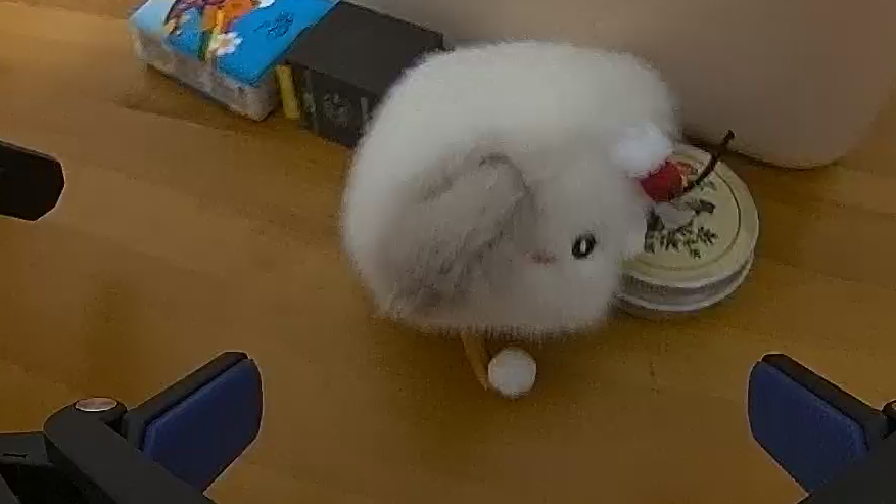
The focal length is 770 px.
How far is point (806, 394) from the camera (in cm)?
10.9
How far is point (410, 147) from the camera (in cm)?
17.0
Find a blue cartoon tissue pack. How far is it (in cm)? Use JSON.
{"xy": [225, 35], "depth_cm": 24.2}
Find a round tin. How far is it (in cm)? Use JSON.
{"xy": [700, 249], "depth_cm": 20.0}
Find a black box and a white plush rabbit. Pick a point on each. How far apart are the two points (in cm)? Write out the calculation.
Black box: pixel (352, 76), depth ≈ 22.1 cm
White plush rabbit: pixel (511, 203), depth ≈ 16.1 cm
Difference in the image plane ≈ 5.9 cm
Depth difference = 22.1 − 16.1 = 6.0 cm
Straight-line distance = √(difference in the image plane² + depth difference²) = √(5.9² + 6.0²) = 8.4 cm
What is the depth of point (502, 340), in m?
0.200
